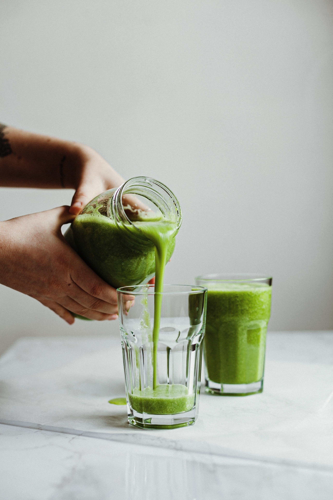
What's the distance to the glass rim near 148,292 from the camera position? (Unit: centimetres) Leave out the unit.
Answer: 66.4
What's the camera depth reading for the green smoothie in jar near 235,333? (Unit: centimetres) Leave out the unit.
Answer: 77.2
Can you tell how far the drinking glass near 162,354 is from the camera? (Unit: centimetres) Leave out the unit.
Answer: 68.4
